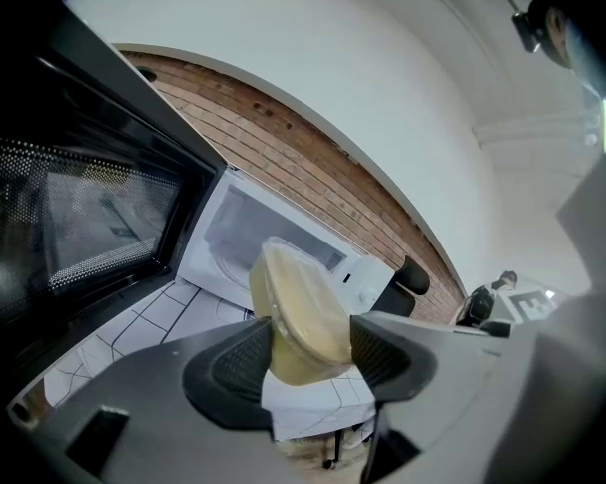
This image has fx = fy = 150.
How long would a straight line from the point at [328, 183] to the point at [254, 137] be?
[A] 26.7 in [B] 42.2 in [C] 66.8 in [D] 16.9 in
D
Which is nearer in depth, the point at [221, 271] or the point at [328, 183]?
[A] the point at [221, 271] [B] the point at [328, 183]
A
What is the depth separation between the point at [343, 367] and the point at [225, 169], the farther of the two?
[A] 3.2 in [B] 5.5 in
B
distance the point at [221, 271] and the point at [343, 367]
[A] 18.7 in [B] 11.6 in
B
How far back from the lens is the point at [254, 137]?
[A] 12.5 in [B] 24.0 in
B
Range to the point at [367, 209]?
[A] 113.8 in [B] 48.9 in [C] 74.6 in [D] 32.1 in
D
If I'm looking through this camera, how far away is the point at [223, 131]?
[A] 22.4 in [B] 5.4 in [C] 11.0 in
A
